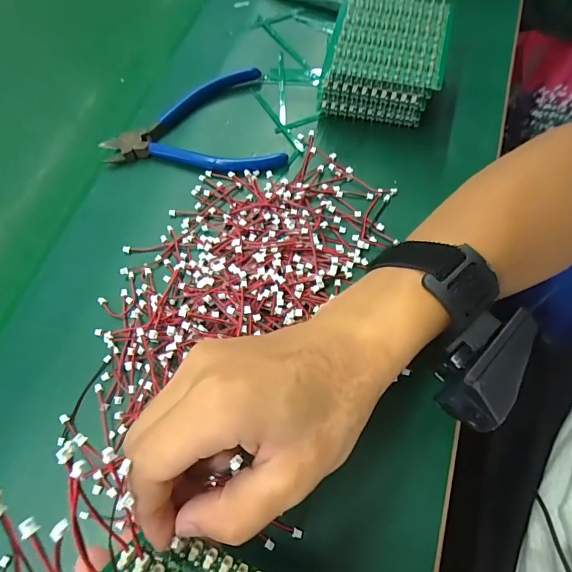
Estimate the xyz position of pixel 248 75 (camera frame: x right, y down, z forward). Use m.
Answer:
(-0.033, -0.185, 0.361)

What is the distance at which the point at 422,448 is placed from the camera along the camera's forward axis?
0.243 m

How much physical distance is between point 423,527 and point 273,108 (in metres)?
0.327

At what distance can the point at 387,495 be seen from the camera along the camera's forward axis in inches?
9.27

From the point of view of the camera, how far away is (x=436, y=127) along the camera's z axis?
32.7 centimetres

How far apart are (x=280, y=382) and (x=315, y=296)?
11.9 centimetres

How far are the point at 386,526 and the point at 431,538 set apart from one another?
24 millimetres

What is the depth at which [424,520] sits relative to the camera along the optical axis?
0.227m

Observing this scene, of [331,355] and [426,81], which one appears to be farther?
[426,81]

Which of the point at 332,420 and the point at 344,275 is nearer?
the point at 332,420

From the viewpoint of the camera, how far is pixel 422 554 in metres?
0.219

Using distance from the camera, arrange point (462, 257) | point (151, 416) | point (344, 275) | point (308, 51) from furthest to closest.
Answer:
point (308, 51)
point (344, 275)
point (462, 257)
point (151, 416)

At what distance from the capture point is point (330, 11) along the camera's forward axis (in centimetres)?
40.3

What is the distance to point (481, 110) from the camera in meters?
0.370

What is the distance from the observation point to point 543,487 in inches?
13.10

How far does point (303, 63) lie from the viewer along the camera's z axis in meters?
0.378

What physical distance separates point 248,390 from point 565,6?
103.6 cm

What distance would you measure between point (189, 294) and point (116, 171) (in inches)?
5.45

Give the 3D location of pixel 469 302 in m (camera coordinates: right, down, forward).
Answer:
(0.085, 0.008, 0.191)

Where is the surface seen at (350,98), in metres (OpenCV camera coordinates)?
(0.051, -0.147, 0.320)

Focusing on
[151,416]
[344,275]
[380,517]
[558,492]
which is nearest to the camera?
[151,416]

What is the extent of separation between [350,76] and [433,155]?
90 mm

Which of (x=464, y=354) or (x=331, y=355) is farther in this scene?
(x=464, y=354)
